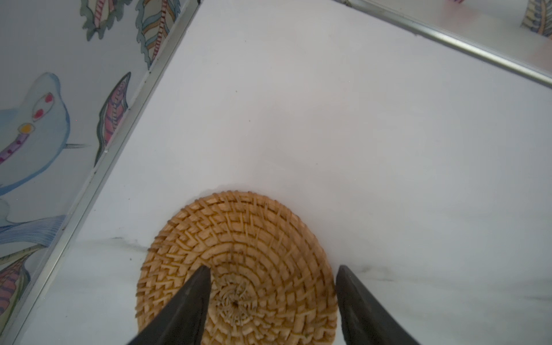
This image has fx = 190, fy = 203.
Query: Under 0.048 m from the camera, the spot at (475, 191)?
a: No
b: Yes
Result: a
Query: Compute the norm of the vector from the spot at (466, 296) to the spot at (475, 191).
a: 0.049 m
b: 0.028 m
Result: a
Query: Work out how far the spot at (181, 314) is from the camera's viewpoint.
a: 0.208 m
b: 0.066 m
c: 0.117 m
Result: b
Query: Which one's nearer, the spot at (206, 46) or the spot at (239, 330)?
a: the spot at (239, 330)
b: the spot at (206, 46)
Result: a
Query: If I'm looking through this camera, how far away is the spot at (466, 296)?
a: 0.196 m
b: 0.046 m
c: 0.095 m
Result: c
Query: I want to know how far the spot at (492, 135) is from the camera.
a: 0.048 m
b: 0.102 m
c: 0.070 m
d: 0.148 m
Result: b
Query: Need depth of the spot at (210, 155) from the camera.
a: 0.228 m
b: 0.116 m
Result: b
